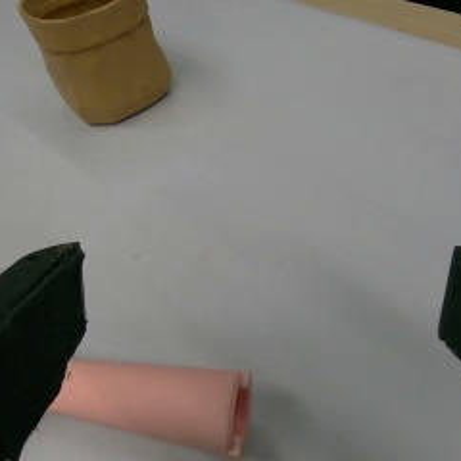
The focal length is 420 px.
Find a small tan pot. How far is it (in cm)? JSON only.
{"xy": [102, 54], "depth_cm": 26.1}
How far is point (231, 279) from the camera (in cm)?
21.5
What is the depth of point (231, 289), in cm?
21.1
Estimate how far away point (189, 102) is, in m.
0.308
